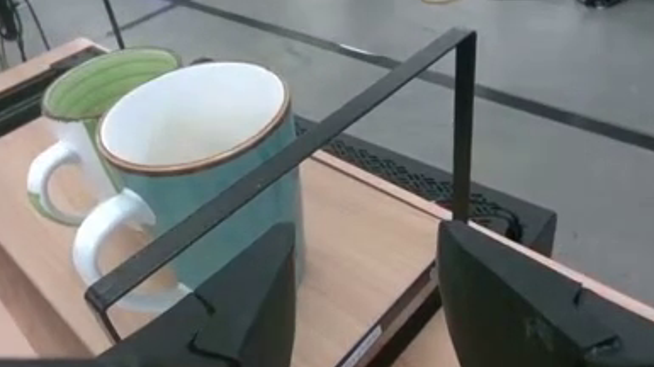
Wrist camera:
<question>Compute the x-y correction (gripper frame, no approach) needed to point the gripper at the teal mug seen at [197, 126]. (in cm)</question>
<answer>7.1 cm left, 3.3 cm down</answer>
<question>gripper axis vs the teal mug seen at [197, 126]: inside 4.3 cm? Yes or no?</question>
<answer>No</answer>
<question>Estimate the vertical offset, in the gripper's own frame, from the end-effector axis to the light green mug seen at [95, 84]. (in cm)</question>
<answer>3.2 cm down</answer>
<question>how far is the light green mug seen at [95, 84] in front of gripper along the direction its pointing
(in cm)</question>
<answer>25.3 cm</answer>
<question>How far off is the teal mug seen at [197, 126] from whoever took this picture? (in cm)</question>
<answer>27.8 cm</answer>
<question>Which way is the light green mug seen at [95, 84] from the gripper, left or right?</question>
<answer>Left</answer>
